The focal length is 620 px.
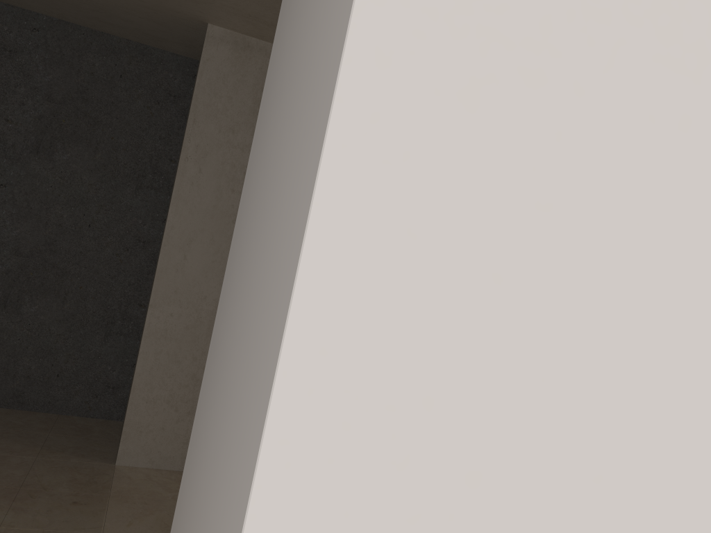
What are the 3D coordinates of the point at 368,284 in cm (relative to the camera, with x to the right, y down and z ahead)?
(1, 2, 62)

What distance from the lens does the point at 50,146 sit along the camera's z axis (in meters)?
3.93

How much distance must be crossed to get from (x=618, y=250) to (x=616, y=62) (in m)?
0.21

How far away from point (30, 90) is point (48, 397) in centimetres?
196

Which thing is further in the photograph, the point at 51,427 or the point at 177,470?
the point at 51,427

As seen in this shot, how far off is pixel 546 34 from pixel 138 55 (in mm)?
3927

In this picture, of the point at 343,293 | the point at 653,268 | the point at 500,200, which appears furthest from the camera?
the point at 653,268

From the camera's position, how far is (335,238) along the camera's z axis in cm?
61

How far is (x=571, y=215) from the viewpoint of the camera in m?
0.69

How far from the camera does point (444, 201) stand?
643 mm

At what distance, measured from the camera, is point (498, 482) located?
0.68 m

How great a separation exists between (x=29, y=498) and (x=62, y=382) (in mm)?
1324

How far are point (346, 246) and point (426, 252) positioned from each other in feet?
0.29

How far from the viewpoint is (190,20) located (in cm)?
342

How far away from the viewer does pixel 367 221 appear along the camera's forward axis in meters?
0.62

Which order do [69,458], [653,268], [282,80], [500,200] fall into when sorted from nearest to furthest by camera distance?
[500,200] → [653,268] → [282,80] → [69,458]

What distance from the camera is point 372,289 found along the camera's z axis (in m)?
0.62

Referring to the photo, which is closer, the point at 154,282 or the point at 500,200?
the point at 500,200

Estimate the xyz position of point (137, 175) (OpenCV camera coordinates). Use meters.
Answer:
(-1.45, -0.60, 4.10)

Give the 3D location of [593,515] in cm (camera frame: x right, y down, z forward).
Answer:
(28, 29, 73)

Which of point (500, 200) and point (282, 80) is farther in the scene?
point (282, 80)

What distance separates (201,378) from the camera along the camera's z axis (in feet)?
11.5

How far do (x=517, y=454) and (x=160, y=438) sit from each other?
10.3 ft
